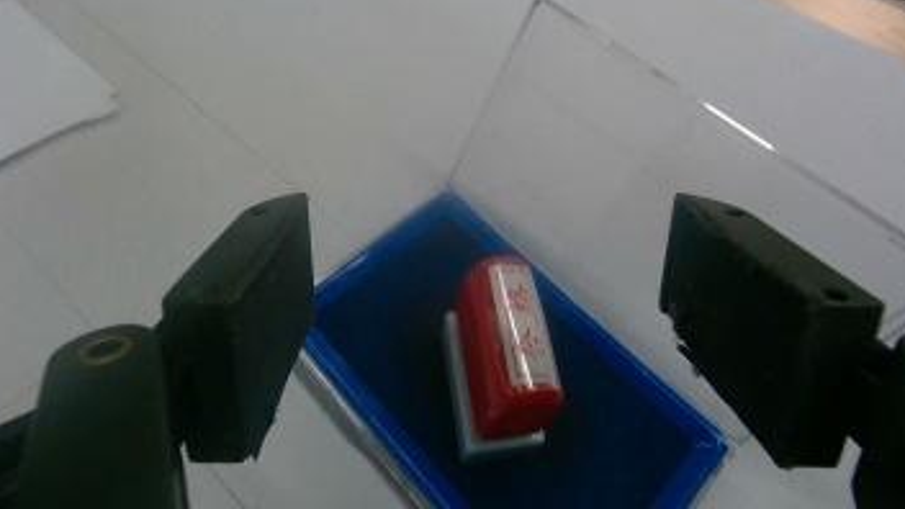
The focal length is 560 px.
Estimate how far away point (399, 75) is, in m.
0.286
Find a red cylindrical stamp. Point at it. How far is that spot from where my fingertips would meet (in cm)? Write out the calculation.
Where the fingertips would meet: pixel (483, 232), depth ≈ 11.2 cm
Red cylindrical stamp: pixel (518, 397), depth ≈ 15.5 cm
Forward = object depth - fingertip depth = 15.5 - 11.2 = 4.3 cm
Right of the fingertips ≈ 1.3 cm
Down from the fingertips ≈ 4.8 cm
Straight-line distance = √(forward² + right² + down²) = √(4.3² + 1.3² + 4.8²) = 6.6 cm
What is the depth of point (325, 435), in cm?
18.8
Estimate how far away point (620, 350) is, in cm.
19.4
